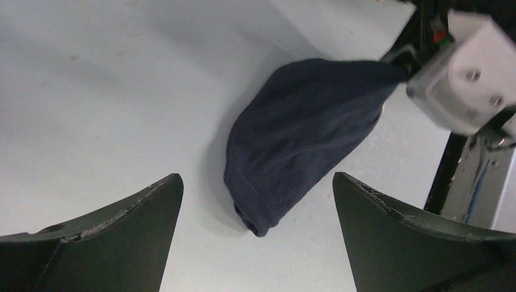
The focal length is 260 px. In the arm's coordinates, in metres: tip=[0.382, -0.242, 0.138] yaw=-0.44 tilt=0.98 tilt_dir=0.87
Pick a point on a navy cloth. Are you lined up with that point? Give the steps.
Navy cloth: at (310, 115)
Spot straight below the gripper: (214, 172)
Error right in the image ≈ 0.095 m
Error up in the image ≈ 0.058 m
Image right, in the arm's axes = (cos(yaw), sin(yaw)) = (cos(-0.44), sin(-0.44)) = (0.905, -0.426)
Image up, in the arm's axes = (-sin(yaw), cos(yaw)) = (0.426, 0.905)
Move = error right × image right + error up × image up = 0.095 × (0.905, -0.426) + 0.058 × (0.426, 0.905) = (0.111, 0.012) m
Goal = tip + move = (0.382, -0.242) + (0.111, 0.012) = (0.493, -0.230) m
Length of the move = √(0.111² + 0.012²) = 0.112 m
Lined up (within 0.02 m)? 0.112 ≥ 0.02, so no
